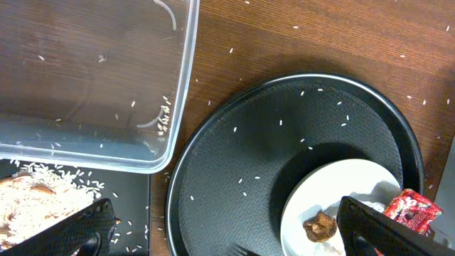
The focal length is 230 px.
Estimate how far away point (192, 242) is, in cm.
30.7
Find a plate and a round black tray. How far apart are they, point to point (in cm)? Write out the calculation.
Plate: pixel (338, 180), depth ≈ 32.3 cm
Round black tray: pixel (247, 146), depth ≈ 29.8 cm
Difference in the image plane ≈ 14.1 cm
Depth difference = 32.3 − 29.8 = 2.5 cm
Distance = √(difference in the image plane² + depth difference²) = √(14.1² + 2.5²) = 14.3 cm
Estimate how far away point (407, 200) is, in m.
0.315
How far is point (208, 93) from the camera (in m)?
0.284
